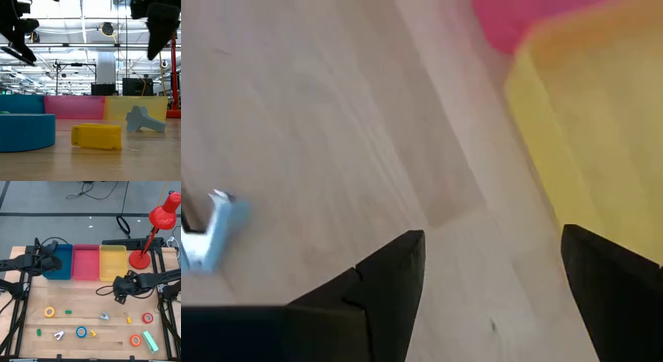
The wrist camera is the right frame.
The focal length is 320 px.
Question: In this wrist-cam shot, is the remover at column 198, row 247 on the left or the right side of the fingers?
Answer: left

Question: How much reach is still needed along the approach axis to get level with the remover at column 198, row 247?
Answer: 0.079 meters

